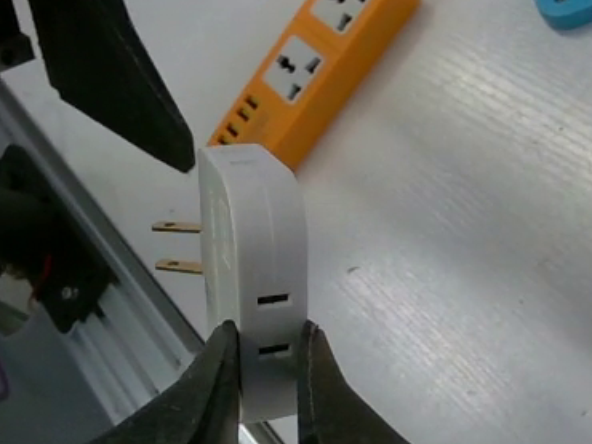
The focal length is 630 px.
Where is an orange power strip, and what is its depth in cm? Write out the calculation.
Position in the image: (362, 3)
Opposite edges: (280, 39), (353, 91)
Size in the image = √((353 − 280)² + (91 − 39)²) = 90 px
Actual size ≈ 5.6 cm
Distance = focal length × actual size ÷ size in the image = 630 × 5.6 ÷ 90 = 39.2 cm
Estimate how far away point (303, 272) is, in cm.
13.9
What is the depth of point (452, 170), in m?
0.348
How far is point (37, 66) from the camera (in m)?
0.606
